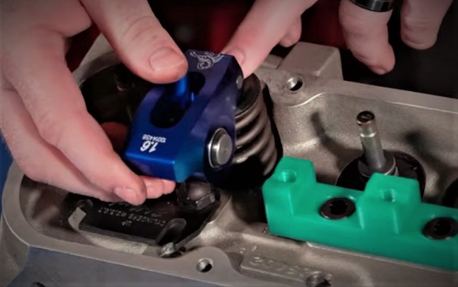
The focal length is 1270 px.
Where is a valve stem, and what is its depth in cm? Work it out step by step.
Pixel: (373, 147)
Edges: (362, 111), (381, 172)
Span in pixels = sqrt((381 - 362)^2 + (172 - 111)^2) = 64 px
Physical span: about 2.7 cm
Distance = focal length * physical span / span in pixels = 1270 * 2.7 / 64 = 53.6 cm
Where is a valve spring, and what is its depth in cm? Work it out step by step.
Pixel: (254, 127)
Edges: (248, 77), (263, 175)
Span in pixels = sqrt((263 - 248)^2 + (175 - 77)^2) = 99 px
Physical span: about 4.4 cm
Distance = focal length * physical span / span in pixels = 1270 * 4.4 / 99 = 56.4 cm
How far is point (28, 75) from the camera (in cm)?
56.8
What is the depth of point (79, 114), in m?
0.56
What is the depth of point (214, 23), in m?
0.71
